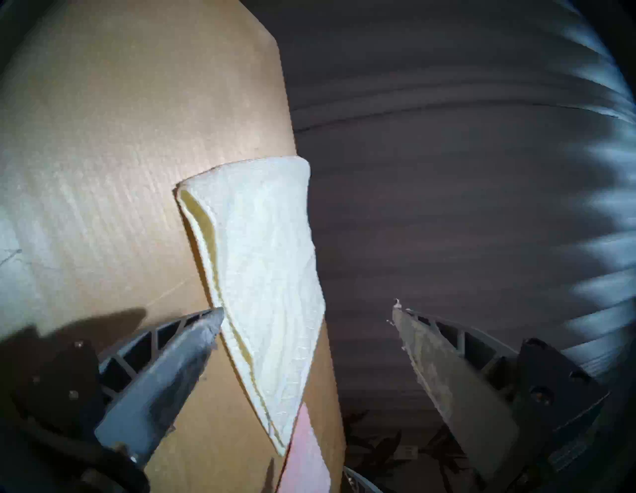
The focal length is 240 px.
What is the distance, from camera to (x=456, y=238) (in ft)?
3.26

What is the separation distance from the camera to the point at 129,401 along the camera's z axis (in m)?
0.05

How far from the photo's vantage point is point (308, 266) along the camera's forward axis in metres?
0.46

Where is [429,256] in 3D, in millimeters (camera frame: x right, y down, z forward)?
(509, 48, 1038)

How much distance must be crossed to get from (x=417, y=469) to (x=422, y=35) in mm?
1996

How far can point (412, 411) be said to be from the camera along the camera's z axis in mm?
1342

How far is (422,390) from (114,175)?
63.61 inches

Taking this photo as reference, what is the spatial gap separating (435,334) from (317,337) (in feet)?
1.43

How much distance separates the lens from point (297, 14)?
80.4cm

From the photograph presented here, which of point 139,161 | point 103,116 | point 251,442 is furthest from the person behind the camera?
point 251,442

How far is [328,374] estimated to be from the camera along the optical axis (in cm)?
59.5

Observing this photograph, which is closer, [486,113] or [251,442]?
[251,442]

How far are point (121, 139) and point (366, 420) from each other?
1821 millimetres

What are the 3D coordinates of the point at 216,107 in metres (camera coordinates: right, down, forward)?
(-0.096, -0.135, 0.224)

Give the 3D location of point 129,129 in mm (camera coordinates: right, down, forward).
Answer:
(-115, -72, 132)

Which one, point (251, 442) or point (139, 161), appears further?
point (251, 442)

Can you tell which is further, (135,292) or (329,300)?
(329,300)

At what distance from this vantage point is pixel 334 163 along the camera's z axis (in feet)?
3.28

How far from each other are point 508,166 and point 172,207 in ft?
3.86

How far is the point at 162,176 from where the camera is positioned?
6.26 inches

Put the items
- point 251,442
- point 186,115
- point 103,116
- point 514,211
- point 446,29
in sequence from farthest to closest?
1. point 514,211
2. point 446,29
3. point 251,442
4. point 186,115
5. point 103,116

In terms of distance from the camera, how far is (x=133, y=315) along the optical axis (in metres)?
0.13

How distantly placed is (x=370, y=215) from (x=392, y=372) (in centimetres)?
88.0
